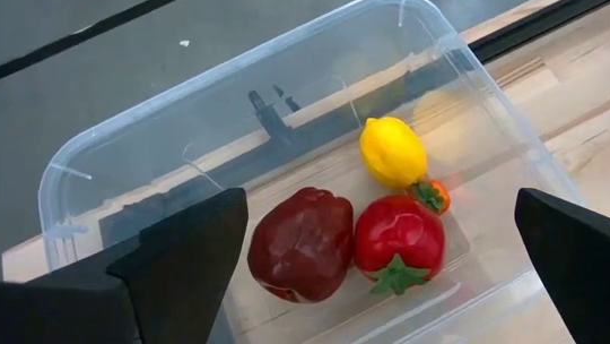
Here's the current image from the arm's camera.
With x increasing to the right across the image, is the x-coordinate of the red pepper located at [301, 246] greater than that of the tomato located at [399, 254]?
no
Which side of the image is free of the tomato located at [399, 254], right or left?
left
